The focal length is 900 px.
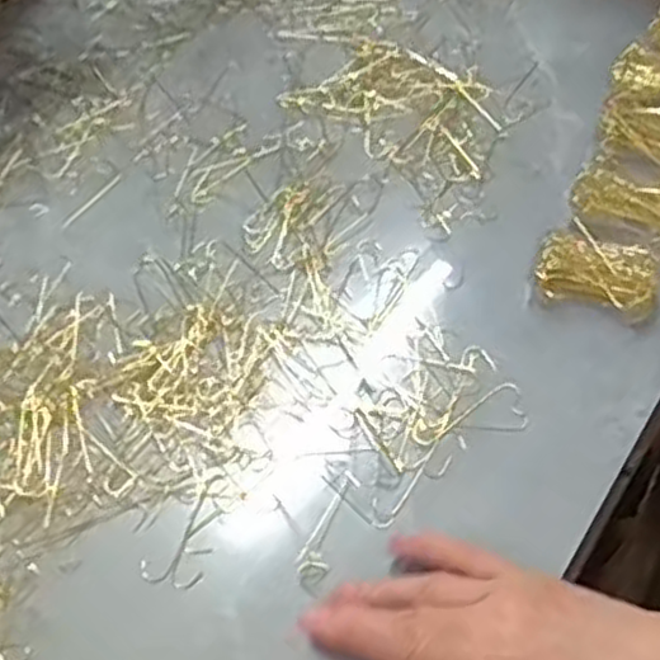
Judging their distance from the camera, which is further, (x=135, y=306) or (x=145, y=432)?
(x=135, y=306)

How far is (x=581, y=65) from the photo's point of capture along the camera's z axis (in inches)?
26.74

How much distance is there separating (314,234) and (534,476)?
215mm

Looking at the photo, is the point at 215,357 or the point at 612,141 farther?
the point at 612,141

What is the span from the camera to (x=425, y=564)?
0.399m

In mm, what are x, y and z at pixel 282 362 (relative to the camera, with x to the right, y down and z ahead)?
(-25, 19, 504)

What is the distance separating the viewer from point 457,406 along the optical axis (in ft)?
1.549

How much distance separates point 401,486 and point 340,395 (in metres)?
0.067

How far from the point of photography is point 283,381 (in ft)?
1.626

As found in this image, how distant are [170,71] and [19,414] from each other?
0.315 metres

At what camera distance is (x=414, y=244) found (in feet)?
1.820

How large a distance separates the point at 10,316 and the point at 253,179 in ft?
0.575

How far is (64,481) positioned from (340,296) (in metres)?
0.184

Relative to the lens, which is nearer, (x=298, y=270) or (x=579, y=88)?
(x=298, y=270)

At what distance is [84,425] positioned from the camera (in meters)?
0.484

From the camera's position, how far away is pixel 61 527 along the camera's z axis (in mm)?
447

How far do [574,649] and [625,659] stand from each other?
2.2 cm

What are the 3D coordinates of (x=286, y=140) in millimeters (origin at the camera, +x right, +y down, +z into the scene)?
(-28, -127, 632)

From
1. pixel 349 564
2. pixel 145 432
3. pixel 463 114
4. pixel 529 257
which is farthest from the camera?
pixel 463 114

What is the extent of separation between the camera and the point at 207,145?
639 millimetres

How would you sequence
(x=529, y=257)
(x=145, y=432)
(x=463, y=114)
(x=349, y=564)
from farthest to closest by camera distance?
(x=463, y=114)
(x=529, y=257)
(x=145, y=432)
(x=349, y=564)

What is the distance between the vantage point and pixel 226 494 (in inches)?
17.72

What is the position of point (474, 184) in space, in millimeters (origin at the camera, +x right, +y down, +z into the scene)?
(95, -94, 592)
